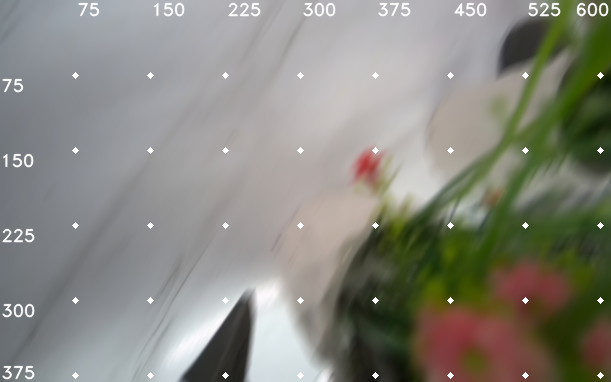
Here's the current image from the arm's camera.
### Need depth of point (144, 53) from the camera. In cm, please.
I'd estimate 13 cm.

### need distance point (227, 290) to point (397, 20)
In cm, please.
About 24 cm apart.

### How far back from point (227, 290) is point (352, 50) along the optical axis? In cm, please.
About 3 cm.

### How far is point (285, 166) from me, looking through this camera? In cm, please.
Estimated at 16 cm.

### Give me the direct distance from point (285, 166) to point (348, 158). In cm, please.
Looks like 5 cm.

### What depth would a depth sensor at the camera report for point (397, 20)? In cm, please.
Close to 19 cm.

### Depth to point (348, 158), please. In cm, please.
Depth: 17 cm.

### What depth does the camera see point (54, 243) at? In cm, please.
Approximately 12 cm.

